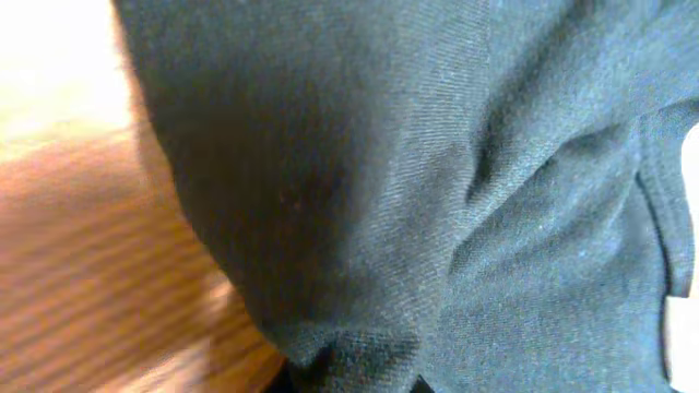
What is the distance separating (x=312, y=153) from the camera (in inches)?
3.79

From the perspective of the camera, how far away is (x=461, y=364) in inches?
5.20

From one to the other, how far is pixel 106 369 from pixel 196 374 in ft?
0.071

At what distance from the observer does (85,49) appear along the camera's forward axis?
8.1 centimetres

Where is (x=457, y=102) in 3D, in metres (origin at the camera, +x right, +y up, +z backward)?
(0.036, 0.033, -0.121)

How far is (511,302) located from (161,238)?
129 millimetres

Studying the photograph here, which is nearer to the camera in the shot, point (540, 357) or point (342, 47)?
point (342, 47)

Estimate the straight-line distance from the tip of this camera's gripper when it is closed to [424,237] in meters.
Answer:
0.031

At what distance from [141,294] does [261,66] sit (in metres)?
0.067

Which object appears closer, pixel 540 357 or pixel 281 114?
pixel 281 114

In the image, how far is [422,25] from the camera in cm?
11.2

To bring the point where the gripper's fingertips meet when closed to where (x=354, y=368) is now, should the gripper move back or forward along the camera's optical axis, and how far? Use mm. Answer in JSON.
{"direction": "back", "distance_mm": 20}

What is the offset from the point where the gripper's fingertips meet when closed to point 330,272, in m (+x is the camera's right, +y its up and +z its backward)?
(-0.004, 0.015, 0.006)

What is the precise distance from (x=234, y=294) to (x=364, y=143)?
0.056 metres

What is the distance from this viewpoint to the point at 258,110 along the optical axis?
93 millimetres

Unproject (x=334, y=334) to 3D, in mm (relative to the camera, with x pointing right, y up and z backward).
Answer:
(-4, -31, -79)

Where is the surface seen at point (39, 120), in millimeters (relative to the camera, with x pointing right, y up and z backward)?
(-71, 17, -80)

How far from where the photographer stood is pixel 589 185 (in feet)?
0.521

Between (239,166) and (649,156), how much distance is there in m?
0.201

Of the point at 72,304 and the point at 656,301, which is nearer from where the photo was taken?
the point at 72,304

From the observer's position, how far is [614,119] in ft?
0.554

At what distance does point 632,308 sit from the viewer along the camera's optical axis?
174 mm

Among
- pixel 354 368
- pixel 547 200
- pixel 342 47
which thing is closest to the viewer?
pixel 354 368

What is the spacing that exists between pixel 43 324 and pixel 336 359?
0.232ft

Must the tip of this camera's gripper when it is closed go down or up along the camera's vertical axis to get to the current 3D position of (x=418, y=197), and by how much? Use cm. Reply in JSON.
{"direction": "up", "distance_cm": 3.4}

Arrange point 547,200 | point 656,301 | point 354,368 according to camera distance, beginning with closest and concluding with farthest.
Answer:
point 354,368 → point 547,200 → point 656,301

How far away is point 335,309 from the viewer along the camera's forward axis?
85 mm
